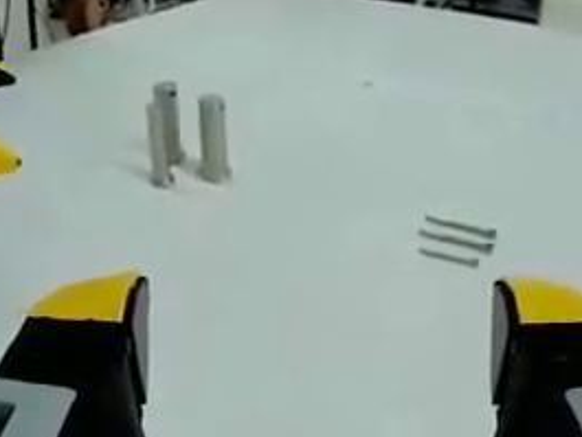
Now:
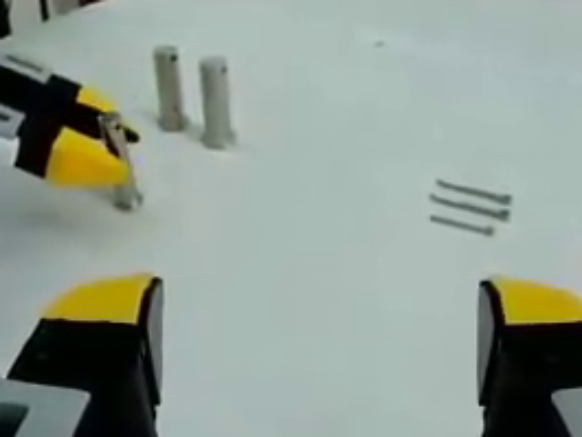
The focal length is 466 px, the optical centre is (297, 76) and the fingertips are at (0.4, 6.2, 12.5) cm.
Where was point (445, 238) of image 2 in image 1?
[433, 270]
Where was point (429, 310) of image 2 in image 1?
[418, 336]
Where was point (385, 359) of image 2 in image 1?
[378, 380]
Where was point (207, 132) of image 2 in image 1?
[204, 167]
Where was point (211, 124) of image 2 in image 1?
[208, 158]
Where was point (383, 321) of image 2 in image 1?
[375, 346]
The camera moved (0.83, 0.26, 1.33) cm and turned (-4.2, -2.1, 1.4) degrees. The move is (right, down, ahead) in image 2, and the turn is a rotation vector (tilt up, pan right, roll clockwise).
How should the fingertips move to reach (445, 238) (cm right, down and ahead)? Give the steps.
Match in image 1: (433, 270)
Lens distortion: too large to triangulate
Depth by eye ~ 25.1 cm
Right of the camera ~ 8.6 cm
Down from the camera ~ 9.4 cm
From the fingertips = (right, down, depth) - fingertips = (8.6, 9.4, 25.1) - (0.4, 6.2, 12.5) = (8.2, 3.2, 12.6) cm
Is that point where the fingertips would close? no
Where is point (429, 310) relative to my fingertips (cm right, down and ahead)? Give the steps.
Match in image 1: (418, 336)
Lens distortion: too large to triangulate
Depth by eye ~ 20.3 cm
Right of the camera ~ 6.5 cm
Down from the camera ~ 11.6 cm
From the fingertips = (right, down, depth) - fingertips = (6.5, 11.6, 20.3) - (0.4, 6.2, 12.5) = (6.1, 5.4, 7.8) cm
Is that point where the fingertips would close? no
